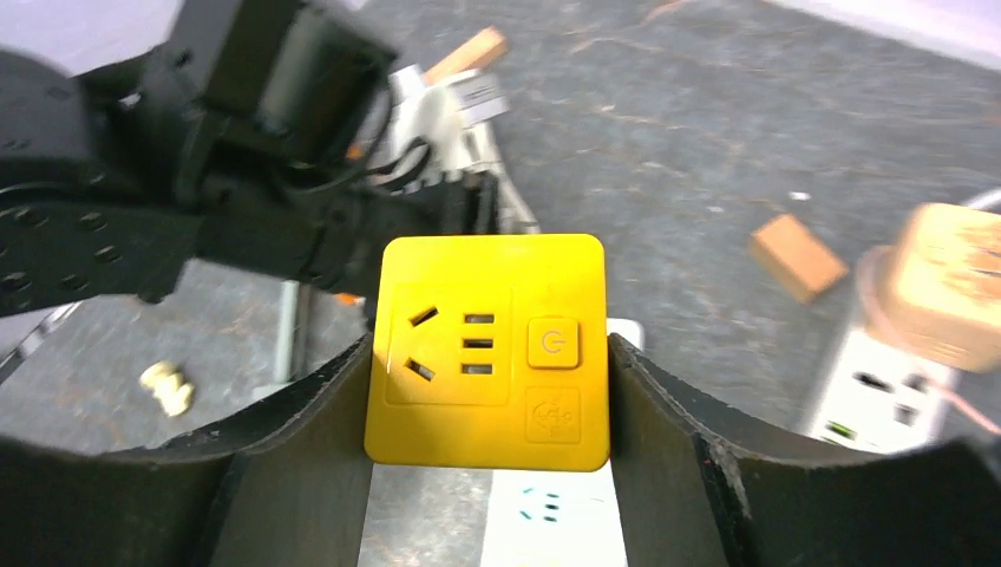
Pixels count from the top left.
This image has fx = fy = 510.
Q1. If the arm slides the yellow plug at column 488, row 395 to the right in the image, does that move it toward or away from the white power strip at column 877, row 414?
A1. toward

Q2. Does the yellow plug fail to be nearer the camera than the white power strip?
A2. no

Q3. Trimming a strip off just one side edge, which side, right or left, would you crop to cut out the yellow plug but keep the white power strip?
A3. left

Q4. If the white power strip and the yellow plug were towed in a line straight toward the camera, would the white power strip be in front?
A4. no

